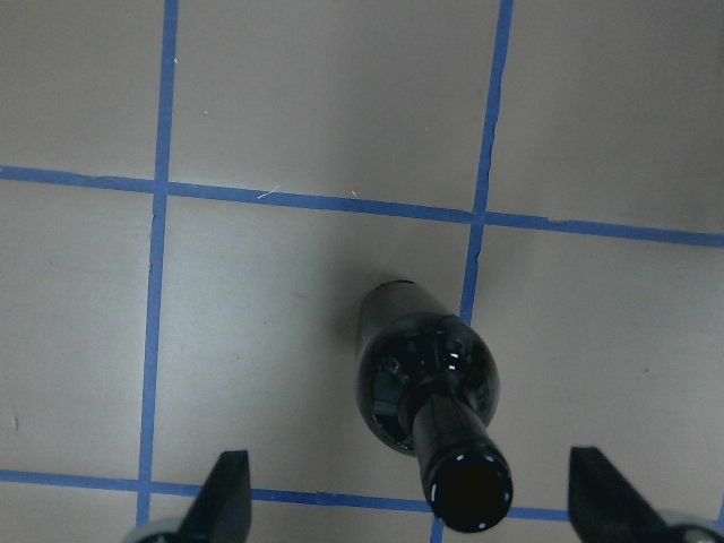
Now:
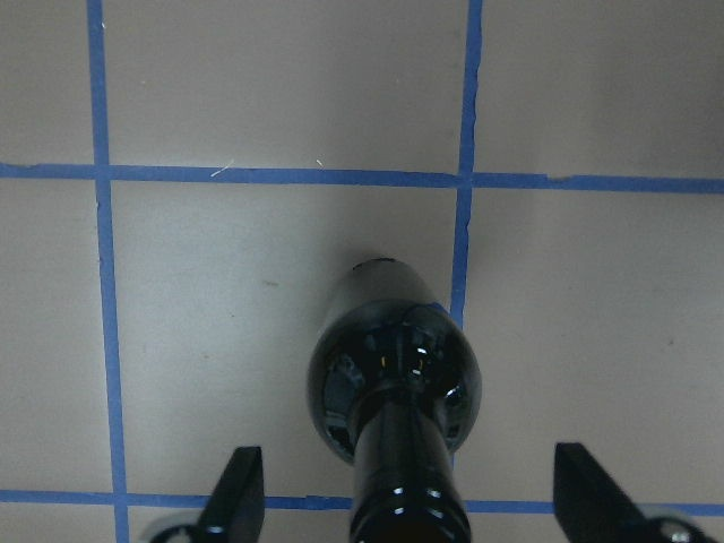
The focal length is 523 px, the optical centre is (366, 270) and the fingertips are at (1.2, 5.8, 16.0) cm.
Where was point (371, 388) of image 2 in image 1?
[417, 382]
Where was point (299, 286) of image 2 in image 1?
[326, 300]
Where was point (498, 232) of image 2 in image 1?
[503, 264]
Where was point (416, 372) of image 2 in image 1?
[452, 368]
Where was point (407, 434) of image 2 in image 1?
[454, 412]
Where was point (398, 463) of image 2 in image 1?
[452, 430]
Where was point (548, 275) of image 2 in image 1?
[544, 304]
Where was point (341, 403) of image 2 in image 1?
[389, 394]
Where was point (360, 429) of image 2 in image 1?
[414, 411]
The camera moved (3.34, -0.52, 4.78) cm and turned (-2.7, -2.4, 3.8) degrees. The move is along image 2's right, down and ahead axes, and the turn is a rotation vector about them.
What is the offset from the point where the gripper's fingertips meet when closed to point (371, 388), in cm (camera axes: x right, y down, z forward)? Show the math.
Same point in image 1: (417, 382)
Lens distortion: small
Without the rotation = (417, 382) rotated by (2.7, 2.4, -3.8) degrees = (445, 353)
Shift in x = 445 - 371 = 74 px
Pixels from centre = 445 - 366 = 79 px
Depth = (focal length * move right - pixels from centre * move ahead) / shift = (523 * 3.34 - 79 * 4.78) / 74 = (1746.82 - 377.62) / 74 = 1369.2 / 74 = 18.5 cm
Right of the camera = (x - centre x) * depth / focal length = (371 - 366) * 18.5 / 523 = 0.2 cm
Down from the camera = (y - centre y) * depth / focal length = (388 - 270) * 18.5 / 523 = 4.2 cm
Offset = (right, down, depth) - fingertips = (0.2, 4.2, 18.5) - (1.2, 5.8, 16.0) = (-1.0, -1.6, 2.5) cm
Between the fingers? no
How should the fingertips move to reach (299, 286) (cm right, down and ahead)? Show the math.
Same point in image 1: (326, 300)
Lens distortion: small
Without the rotation = (326, 300) rotated by (2.7, 2.4, -3.8) degrees = (349, 277)
Shift in x = 349 - 299 = 50 px
Pixels from centre = 349 - 366 = -17 px
Depth = (focal length * move right - pixels from centre * move ahead) / shift = (523 * 3.34 - (-17) * 4.78) / 50 = (1746.82 - (-81.26)) / 50 = 1828.08 / 50 = 36.6 cm
Right of the camera = (x - centre x) * depth / focal length = (299 - 366) * 36.6 / 523 = -4.7 cm
Down from the camera = (y - centre y) * depth / focal length = (286 - 270) * 36.6 / 523 = 1.1 cm
Offset = (right, down, depth) - fingertips = (-4.7, 1.1, 36.6) - (1.2, 5.8, 16.0) = (-5.9, -4.7, 20.6) cm
Between the fingers? no
